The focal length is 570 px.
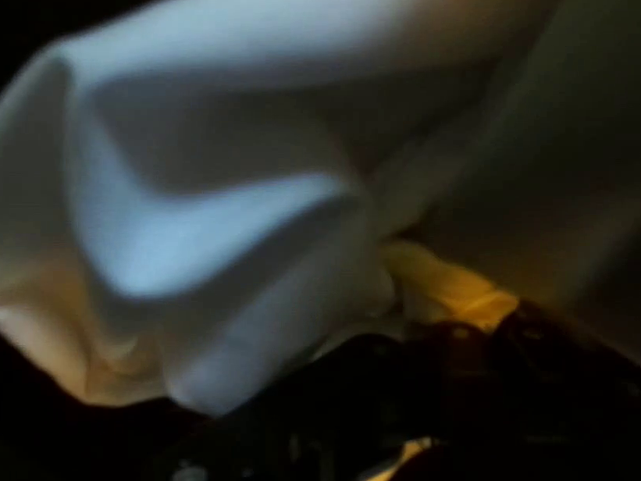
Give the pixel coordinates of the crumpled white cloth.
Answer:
(189, 240)

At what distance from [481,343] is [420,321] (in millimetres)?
14

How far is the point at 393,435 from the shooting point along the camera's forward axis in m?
0.117

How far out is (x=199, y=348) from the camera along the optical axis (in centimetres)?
11.3

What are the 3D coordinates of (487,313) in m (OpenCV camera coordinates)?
(0.038, 0.016, 0.126)

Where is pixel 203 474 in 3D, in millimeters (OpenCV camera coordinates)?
(-17, 35, 86)

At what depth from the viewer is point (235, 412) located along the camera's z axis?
10.0 centimetres

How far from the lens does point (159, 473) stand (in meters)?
0.086

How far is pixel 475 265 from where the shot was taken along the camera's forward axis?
120mm

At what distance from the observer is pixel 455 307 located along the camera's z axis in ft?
0.411

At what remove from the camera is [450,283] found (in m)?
0.123

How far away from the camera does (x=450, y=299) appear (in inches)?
4.91
